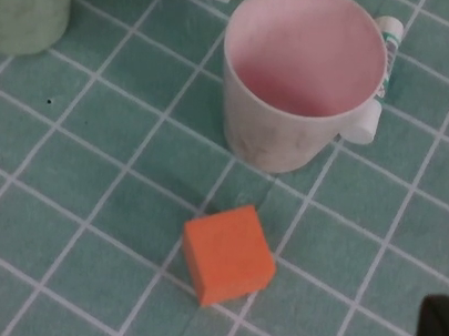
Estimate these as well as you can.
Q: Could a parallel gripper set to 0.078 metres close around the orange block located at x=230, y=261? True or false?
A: true
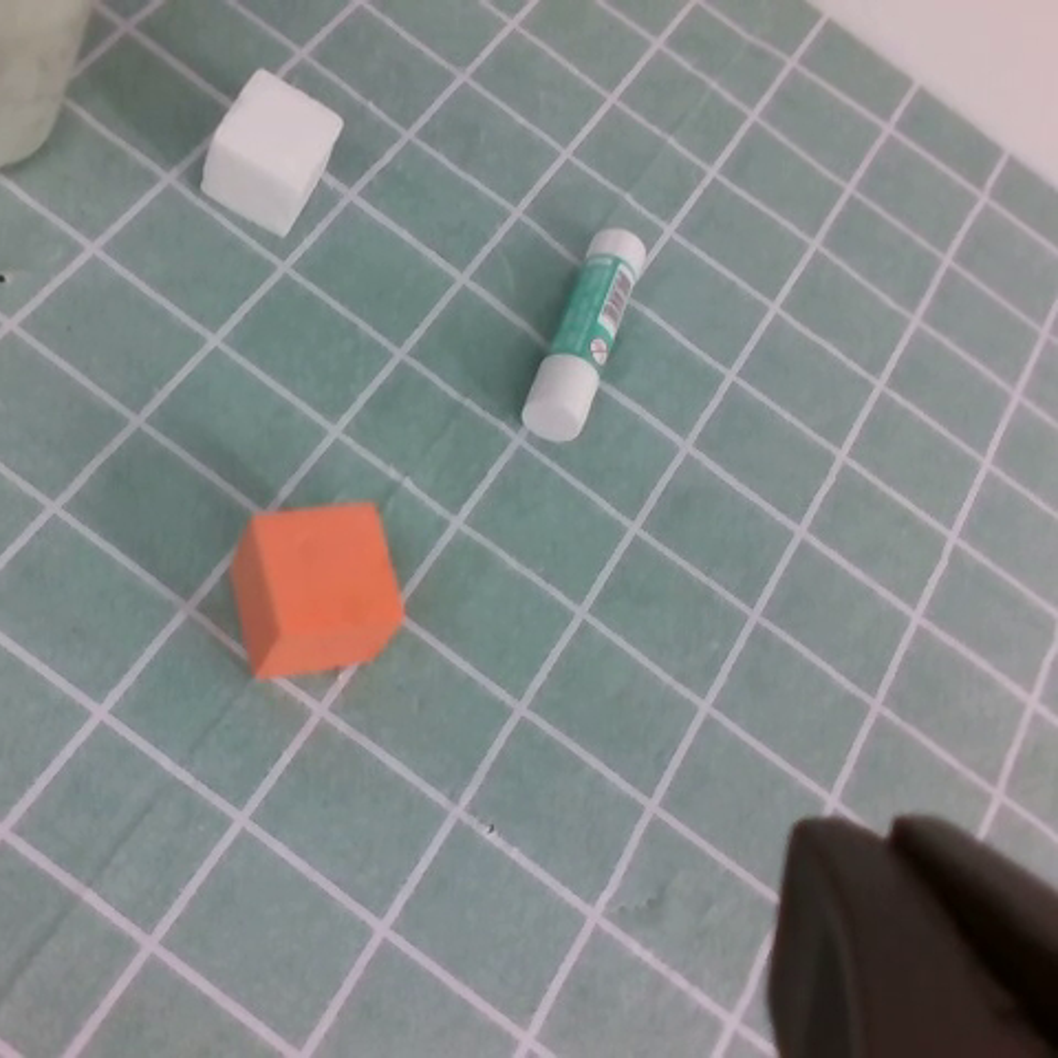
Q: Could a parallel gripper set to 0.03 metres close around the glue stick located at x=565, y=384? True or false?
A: true
